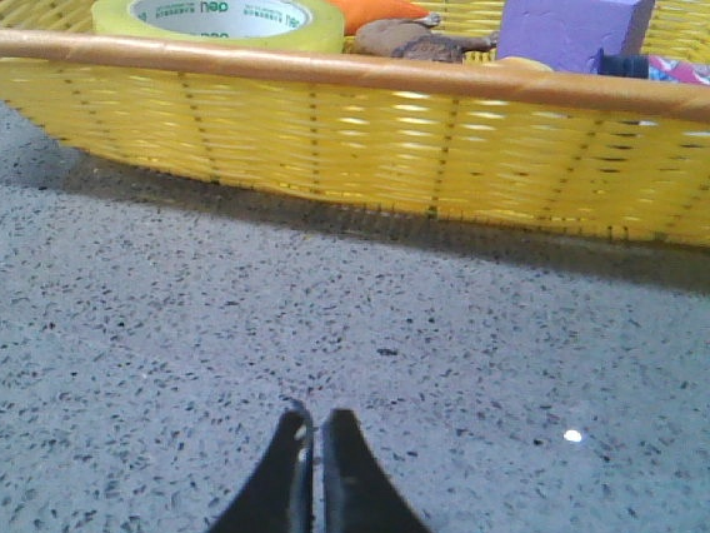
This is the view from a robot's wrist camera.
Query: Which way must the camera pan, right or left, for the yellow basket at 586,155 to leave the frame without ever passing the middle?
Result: left
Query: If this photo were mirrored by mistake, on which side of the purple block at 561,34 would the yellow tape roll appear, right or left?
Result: right
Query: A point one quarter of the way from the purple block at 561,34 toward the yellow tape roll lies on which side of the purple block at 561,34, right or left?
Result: left
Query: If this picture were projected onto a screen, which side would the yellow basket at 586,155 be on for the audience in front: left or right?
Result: right
